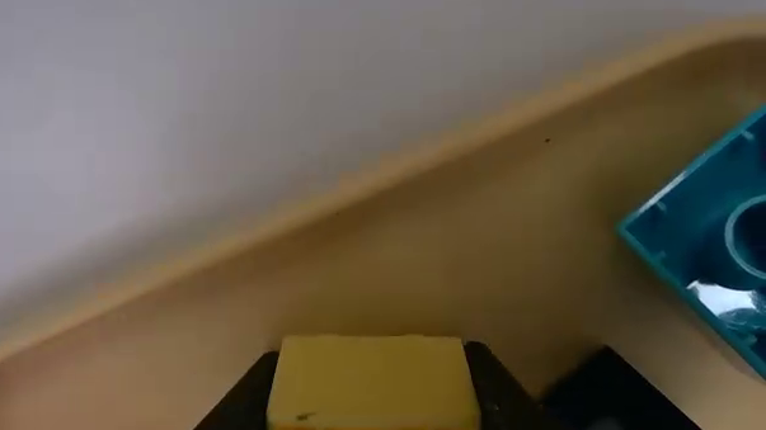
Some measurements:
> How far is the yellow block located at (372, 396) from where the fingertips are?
18 millimeters
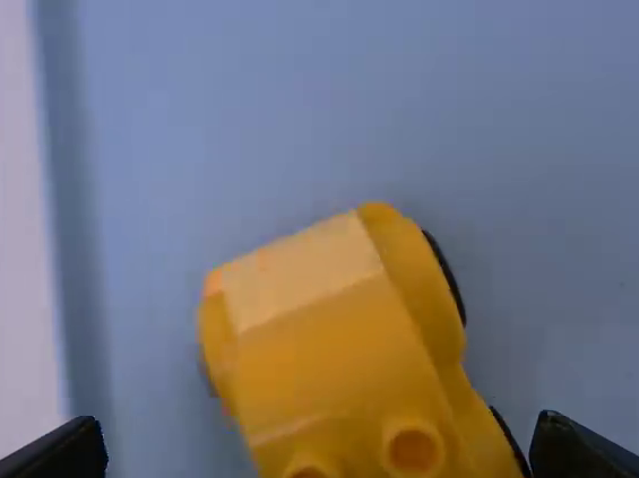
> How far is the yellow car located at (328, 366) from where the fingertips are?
23 millimeters
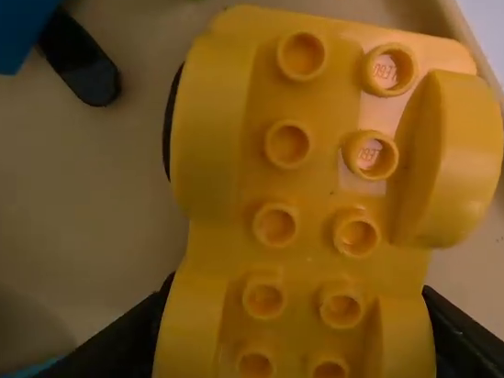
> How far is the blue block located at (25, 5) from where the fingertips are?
89 millimeters
